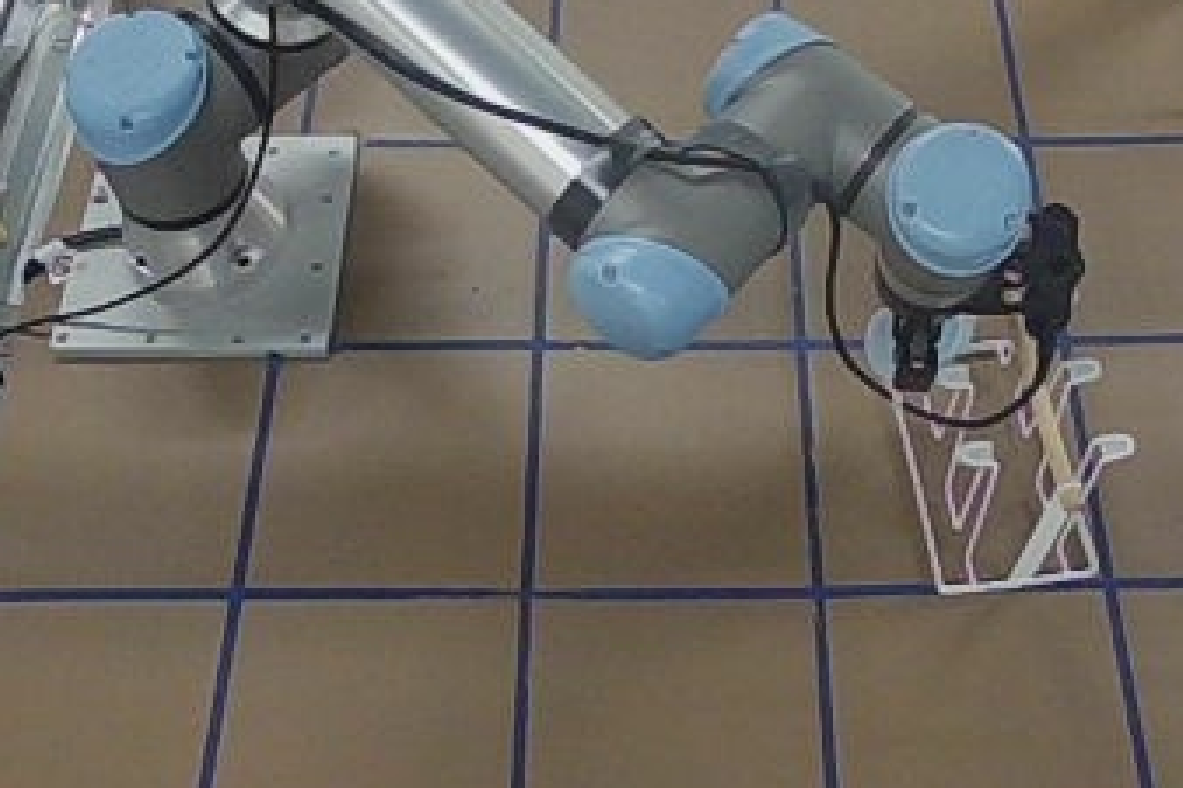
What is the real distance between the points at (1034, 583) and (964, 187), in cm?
48.0
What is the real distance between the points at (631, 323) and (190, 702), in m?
0.566
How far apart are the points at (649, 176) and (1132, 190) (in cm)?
76.0
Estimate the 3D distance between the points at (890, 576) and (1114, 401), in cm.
27.1
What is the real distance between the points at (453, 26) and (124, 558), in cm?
62.5
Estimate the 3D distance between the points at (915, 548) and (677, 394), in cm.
24.8
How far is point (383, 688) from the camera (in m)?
1.024
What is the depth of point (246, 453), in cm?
112.5
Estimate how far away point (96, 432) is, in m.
1.138
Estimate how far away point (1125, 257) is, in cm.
122.1
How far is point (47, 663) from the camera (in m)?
1.032
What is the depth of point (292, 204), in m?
1.221
